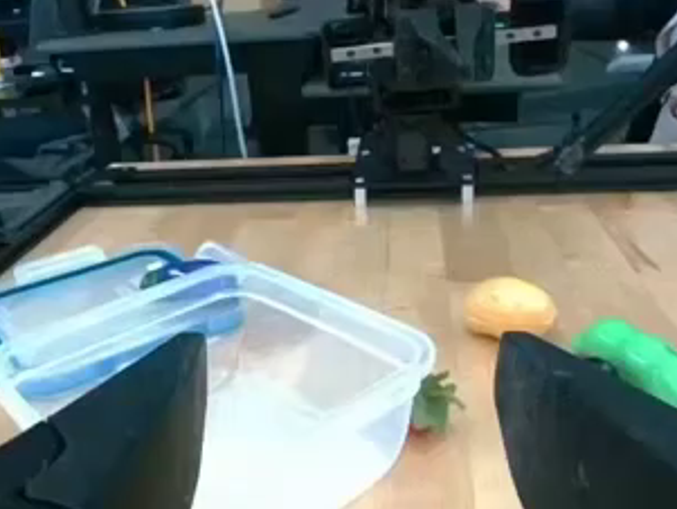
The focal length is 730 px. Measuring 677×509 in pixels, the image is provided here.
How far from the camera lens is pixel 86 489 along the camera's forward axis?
62mm

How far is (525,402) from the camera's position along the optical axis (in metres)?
0.096

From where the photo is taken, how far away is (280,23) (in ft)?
3.585

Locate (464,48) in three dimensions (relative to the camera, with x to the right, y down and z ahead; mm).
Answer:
(90, -149, 531)

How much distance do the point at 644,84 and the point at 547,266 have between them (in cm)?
24.1

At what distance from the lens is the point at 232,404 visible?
16.46 inches

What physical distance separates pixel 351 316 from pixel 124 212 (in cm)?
45.3

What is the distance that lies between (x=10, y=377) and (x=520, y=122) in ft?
2.559

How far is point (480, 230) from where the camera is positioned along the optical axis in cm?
65.7

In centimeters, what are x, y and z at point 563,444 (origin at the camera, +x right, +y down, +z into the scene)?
(2.6, 2.2, 8.7)

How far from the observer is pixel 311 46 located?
1.019 meters

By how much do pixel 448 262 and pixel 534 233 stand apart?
9.8 centimetres

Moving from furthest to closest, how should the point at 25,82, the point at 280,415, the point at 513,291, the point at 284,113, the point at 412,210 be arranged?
1. the point at 25,82
2. the point at 284,113
3. the point at 412,210
4. the point at 513,291
5. the point at 280,415

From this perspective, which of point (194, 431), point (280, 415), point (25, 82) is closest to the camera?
point (194, 431)

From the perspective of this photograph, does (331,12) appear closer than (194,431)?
No

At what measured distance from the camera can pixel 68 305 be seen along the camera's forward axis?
1.773 ft

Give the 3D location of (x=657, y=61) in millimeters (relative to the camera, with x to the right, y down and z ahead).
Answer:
(297, -180, 695)

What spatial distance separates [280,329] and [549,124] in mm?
700

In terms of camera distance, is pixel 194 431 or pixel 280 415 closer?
pixel 194 431

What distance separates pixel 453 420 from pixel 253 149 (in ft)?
2.525

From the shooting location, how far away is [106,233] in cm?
69.5

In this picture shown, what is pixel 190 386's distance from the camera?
90mm
